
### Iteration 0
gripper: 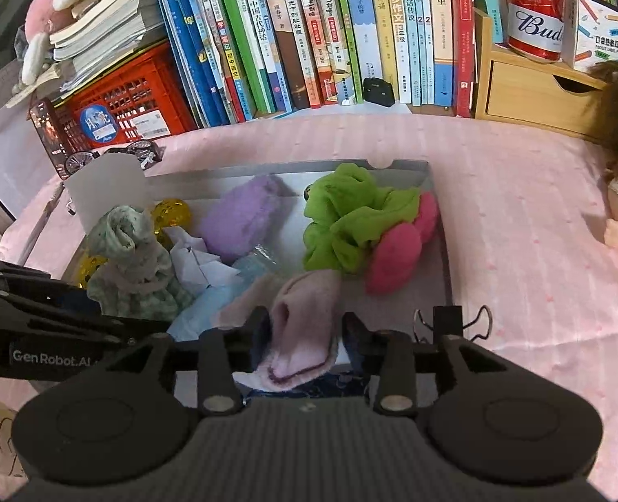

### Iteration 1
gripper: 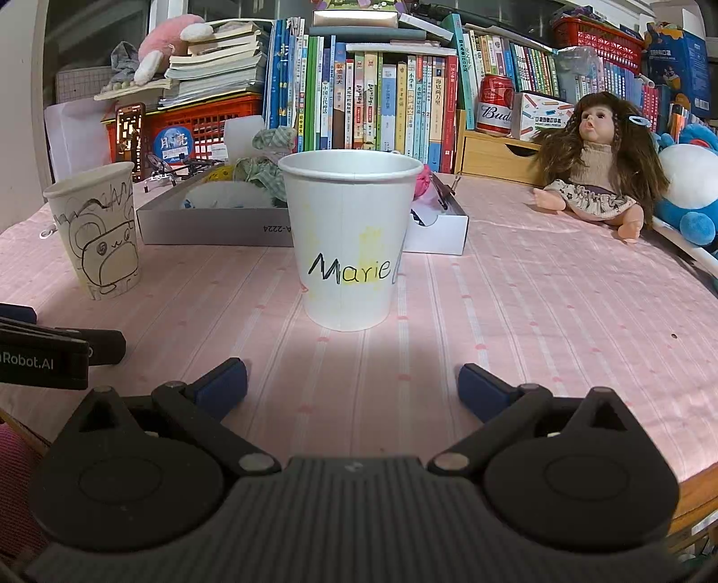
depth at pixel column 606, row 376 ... 153 mm
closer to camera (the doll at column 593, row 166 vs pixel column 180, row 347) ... pixel column 180, row 347
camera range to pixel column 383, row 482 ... 51 mm
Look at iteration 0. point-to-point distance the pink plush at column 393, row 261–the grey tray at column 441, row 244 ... 38 mm
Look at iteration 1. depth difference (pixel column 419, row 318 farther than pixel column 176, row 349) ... 33 mm
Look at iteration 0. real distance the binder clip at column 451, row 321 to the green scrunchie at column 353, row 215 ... 73 mm
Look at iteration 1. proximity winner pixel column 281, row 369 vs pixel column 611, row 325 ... pixel column 281, row 369
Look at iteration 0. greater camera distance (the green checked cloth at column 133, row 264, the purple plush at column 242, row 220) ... the purple plush
